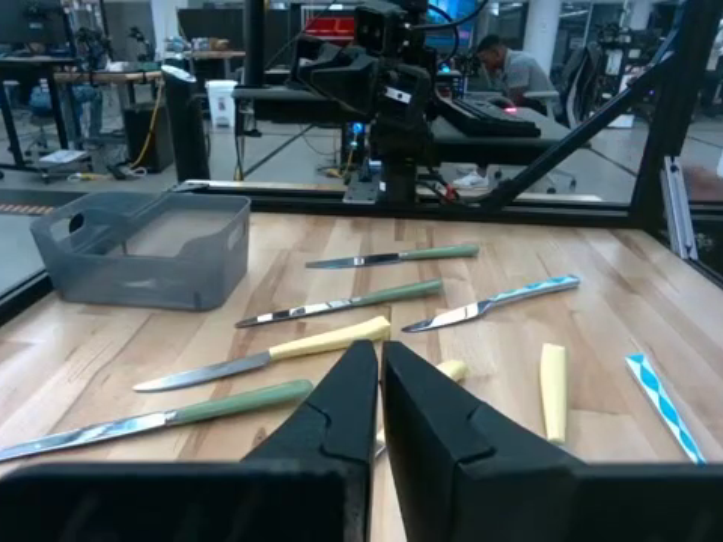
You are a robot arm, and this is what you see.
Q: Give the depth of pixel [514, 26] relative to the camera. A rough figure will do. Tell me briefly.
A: Somewhere near 4.3 m.
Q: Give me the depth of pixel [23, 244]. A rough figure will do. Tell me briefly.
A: About 2.8 m from the camera.
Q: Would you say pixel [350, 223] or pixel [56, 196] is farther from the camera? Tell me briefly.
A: Farther: pixel [56, 196]
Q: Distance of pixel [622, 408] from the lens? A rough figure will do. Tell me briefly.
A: 0.4 m from the camera.
